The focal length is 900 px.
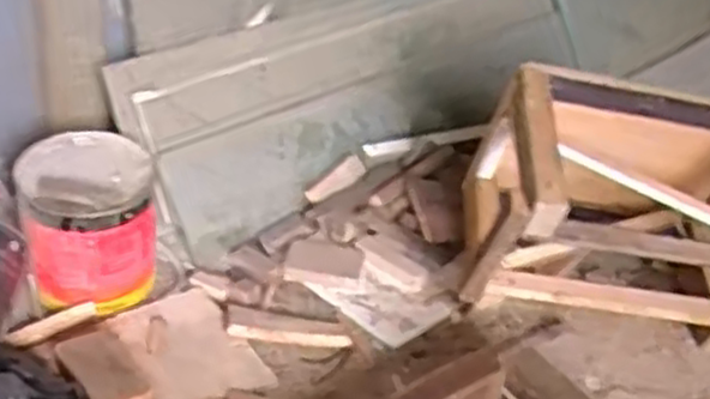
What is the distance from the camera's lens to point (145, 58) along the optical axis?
1110 millimetres

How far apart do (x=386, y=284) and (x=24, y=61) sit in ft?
2.11

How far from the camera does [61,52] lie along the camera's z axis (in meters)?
1.11

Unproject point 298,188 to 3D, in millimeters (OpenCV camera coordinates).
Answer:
(-77, -14, 1214)

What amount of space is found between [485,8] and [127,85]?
0.71 m

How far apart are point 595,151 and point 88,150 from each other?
61.6 cm

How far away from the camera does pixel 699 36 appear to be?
1894 mm

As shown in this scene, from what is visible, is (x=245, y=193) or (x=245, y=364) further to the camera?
(x=245, y=193)

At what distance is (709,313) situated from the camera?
1077 mm

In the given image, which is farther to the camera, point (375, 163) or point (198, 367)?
point (375, 163)

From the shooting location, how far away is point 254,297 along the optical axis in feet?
3.52

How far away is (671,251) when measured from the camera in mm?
1002

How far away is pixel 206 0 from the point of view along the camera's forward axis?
46.01 inches

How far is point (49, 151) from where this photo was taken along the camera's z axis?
1.03 metres

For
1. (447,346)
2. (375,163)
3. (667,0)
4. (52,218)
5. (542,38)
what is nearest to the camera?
(52,218)

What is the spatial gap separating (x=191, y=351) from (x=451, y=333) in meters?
0.31

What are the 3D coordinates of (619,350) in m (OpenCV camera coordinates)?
(0.326, 0.187, 1.110)

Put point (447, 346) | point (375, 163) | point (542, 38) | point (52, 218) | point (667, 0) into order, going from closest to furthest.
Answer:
point (52, 218), point (447, 346), point (375, 163), point (542, 38), point (667, 0)

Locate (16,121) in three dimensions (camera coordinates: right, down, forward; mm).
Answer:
(-527, -121, 1392)

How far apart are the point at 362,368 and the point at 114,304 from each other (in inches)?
11.92

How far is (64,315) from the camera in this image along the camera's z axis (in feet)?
3.28

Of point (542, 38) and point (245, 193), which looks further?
point (542, 38)

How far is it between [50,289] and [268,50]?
448mm
